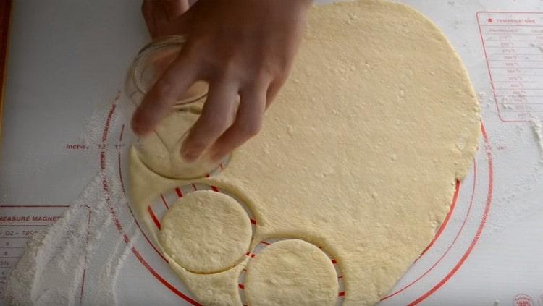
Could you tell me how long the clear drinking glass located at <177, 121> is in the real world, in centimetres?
9.8 cm

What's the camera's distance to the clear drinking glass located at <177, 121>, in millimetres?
524 mm

